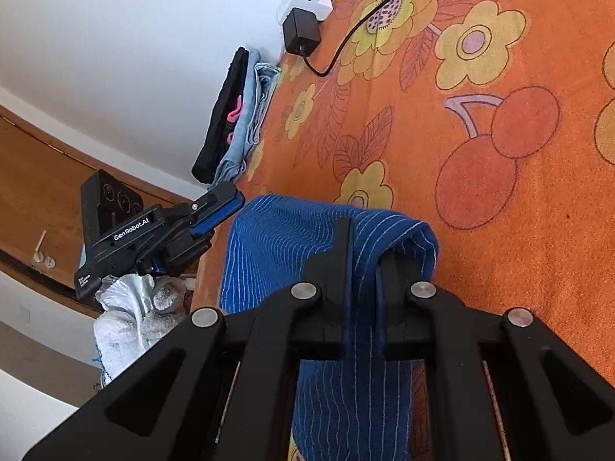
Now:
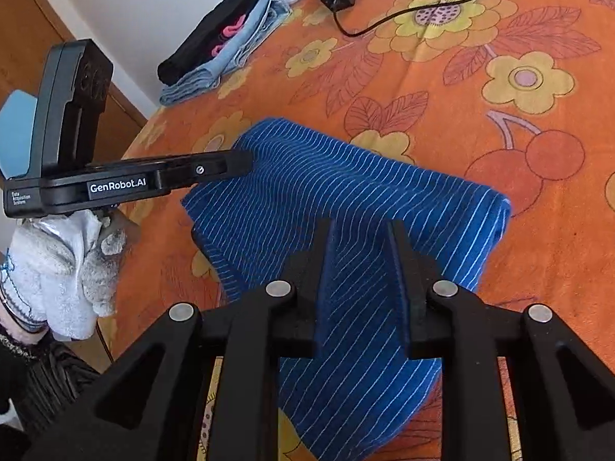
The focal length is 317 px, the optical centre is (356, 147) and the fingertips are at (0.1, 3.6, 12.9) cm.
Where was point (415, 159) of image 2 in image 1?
[392, 187]
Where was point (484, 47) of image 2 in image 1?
[428, 28]
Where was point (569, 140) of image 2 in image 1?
[536, 95]
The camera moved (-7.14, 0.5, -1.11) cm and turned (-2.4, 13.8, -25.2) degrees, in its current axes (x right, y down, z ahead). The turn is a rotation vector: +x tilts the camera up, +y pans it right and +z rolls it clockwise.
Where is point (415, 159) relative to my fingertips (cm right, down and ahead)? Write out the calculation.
In image 1: (392, 187)
Lens distortion: small
Without the rotation = (392, 187) rotated by (2.4, -13.8, 25.2) degrees = (300, 169)
Parallax in x = 300 - 415 = -115 px
Pixels from centre = 300 - 356 = -56 px
Depth = (focal length * move right - pixels from centre * move ahead) / parallax = (317 * (-7.14) - (-56) * (-1.11)) / (-115) = (-2263.38 - 62.16) / (-115) = -2325.54 / (-115) = 20.2 cm
Right of the camera = (x - centre x) * depth / focal length = (415 - 356) * 20.2 / 317 = 3.8 cm
Down from the camera = (y - centre y) * depth / focal length = (159 - 147) * 20.2 / 317 = 0.8 cm
From the fingertips = (right, down, depth) - fingertips = (3.8, 0.8, 20.2) - (0.1, 3.6, 12.9) = (3.7, -2.8, 7.3) cm
Would closing now pinch that exact spot? no
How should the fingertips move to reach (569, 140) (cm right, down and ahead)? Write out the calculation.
In image 1: (536, 95)
Lens distortion: too large to triangulate
Depth by eye: about 15.8 cm
Right of the camera: about 12.7 cm
Down from the camera: about -0.4 cm
From the fingertips = (right, down, depth) - fingertips = (12.7, -0.4, 15.8) - (0.1, 3.6, 12.9) = (12.6, -4.0, 2.9) cm
Would closing now pinch that exact spot? no
